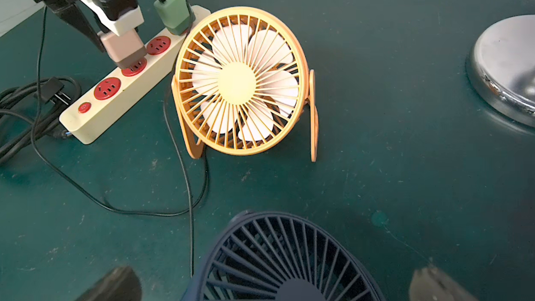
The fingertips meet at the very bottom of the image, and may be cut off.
How far do the fingertips need to slide left or right to match up with the round orange desk fan? A rough figure will do. Reply in plain English. Measured sideways from the fingers, the position of the round orange desk fan is 1 inch left.
How far in front of the end effector tip, along its axis, is the round orange desk fan? A rough figure will do. Reply in plain English. The approach-axis offset between the TCP and the round orange desk fan is 8 inches.
Distance the end effector must still advance to come level with the power strip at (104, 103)? A rough figure will do. Reply in plain English. Along the tool axis, the power strip sits beyond the tool tip by 11 inches.
Would the gripper have to move left or right to meet the power strip? Reply in plain English. Relative to the end effector, the power strip falls on the left.
